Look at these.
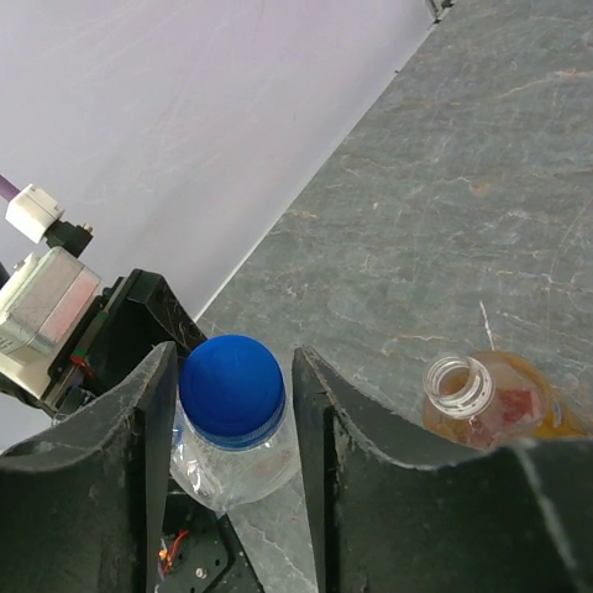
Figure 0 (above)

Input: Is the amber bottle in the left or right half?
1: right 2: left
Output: 1
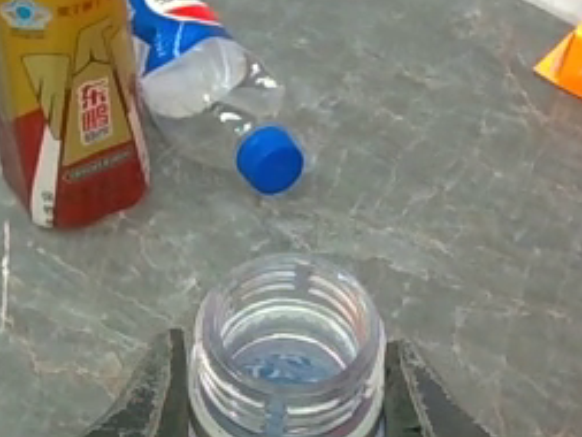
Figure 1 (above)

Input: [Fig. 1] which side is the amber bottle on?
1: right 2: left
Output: 2
